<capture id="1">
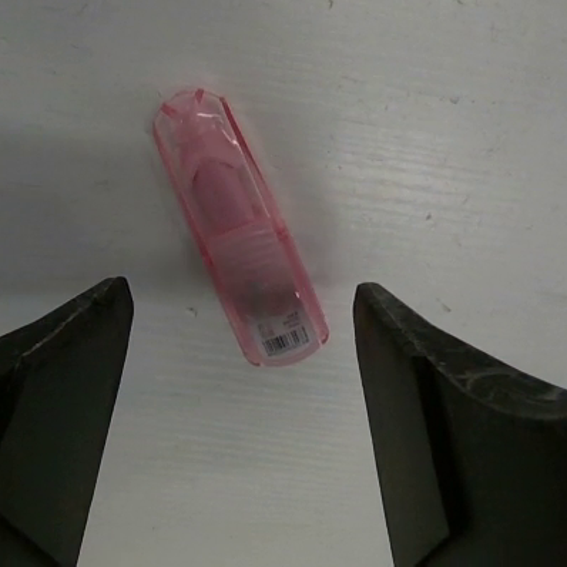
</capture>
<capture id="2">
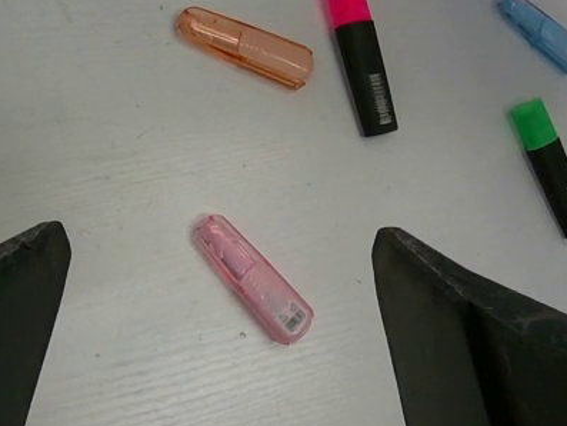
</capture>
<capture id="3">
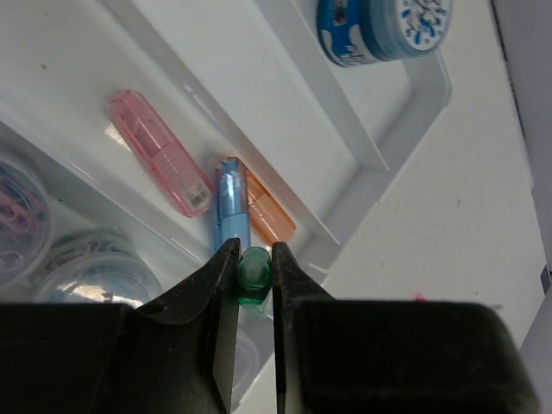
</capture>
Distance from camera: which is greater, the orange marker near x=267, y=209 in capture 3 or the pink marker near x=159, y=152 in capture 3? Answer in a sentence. When the orange marker near x=267, y=209 in capture 3 and the pink marker near x=159, y=152 in capture 3 are compared by camera distance, the farther is the orange marker.
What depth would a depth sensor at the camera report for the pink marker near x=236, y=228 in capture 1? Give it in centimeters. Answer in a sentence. The distance between the lens and the pink marker near x=236, y=228 in capture 1 is 14.8 centimetres.
